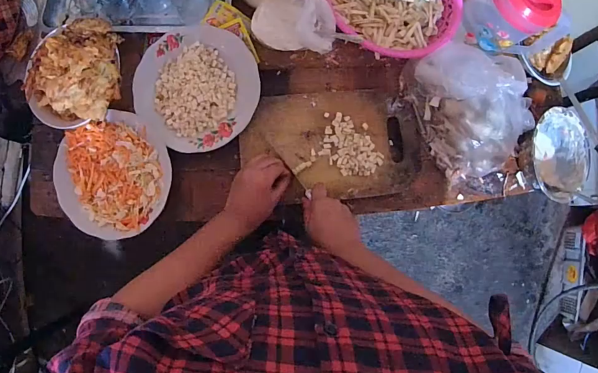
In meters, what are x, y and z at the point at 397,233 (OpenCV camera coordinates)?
(0.385, 0.191, 1.466)

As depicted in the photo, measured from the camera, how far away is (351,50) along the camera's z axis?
2.109 ft

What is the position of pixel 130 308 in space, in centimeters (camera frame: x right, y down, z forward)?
(-18.4, 14.7, 39.1)

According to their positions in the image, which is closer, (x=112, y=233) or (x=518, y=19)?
(x=518, y=19)

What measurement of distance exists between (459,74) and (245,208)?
1.154 feet

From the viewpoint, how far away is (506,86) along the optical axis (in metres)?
0.435

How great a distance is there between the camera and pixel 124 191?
57.4 cm

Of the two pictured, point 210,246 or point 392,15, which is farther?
point 392,15

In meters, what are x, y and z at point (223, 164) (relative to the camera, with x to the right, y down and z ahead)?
(-0.124, -0.034, 0.621)

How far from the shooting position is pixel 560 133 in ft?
2.165

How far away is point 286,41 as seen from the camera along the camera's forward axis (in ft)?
1.801

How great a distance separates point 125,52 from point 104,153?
0.626ft

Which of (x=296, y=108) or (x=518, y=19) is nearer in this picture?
(x=518, y=19)

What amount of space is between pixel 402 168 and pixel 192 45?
410mm

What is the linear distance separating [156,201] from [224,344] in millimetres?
380

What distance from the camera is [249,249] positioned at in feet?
1.630

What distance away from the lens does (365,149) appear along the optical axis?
2.042 ft

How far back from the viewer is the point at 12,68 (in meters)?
0.638

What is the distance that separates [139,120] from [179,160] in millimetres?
94

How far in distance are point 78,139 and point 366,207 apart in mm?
495

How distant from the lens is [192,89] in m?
0.578
